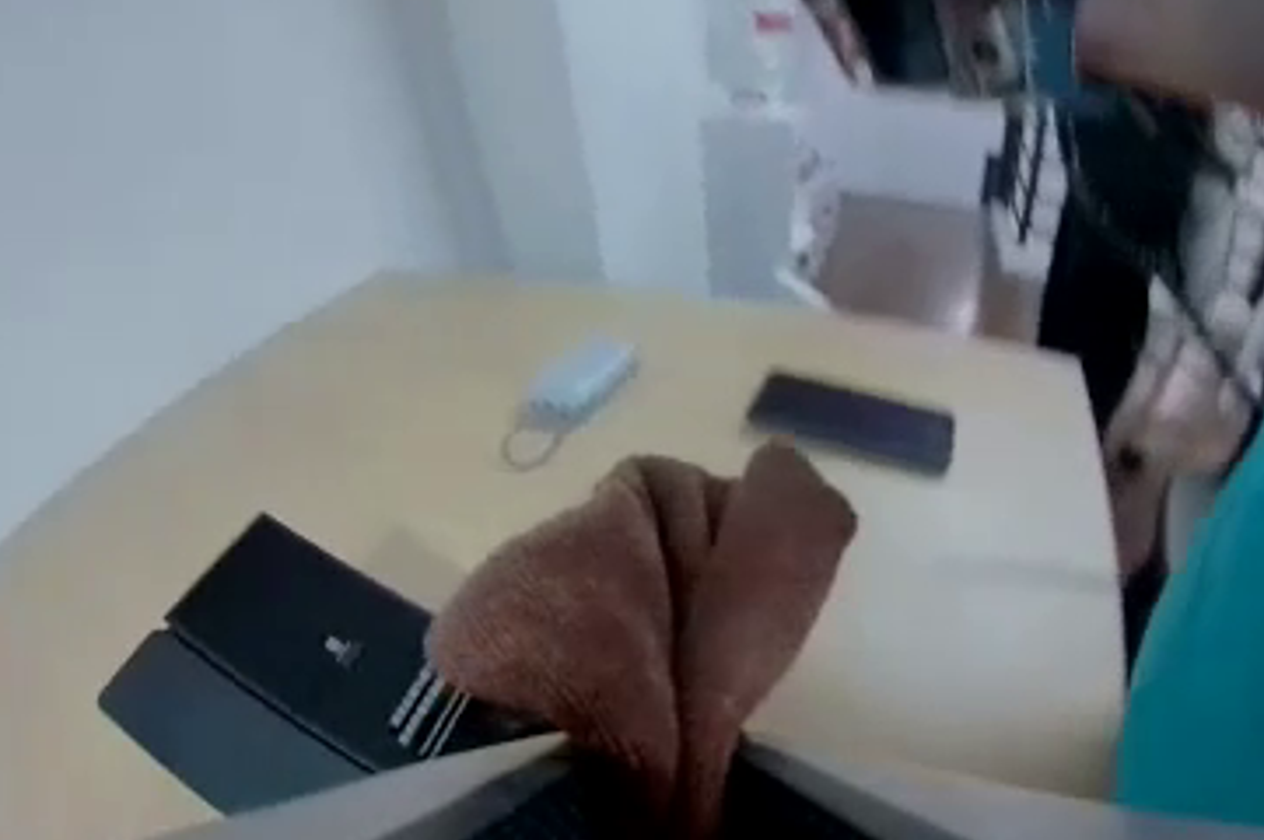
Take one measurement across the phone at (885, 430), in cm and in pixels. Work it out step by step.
True size: about 14.0 cm
Edge pixels: (758, 399), (955, 448)
Size in pixels = sqrt((955 - 758)^2 + (448 - 399)^2) = 203 px
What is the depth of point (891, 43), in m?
0.210
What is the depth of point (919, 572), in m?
0.262
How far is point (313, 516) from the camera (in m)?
0.357
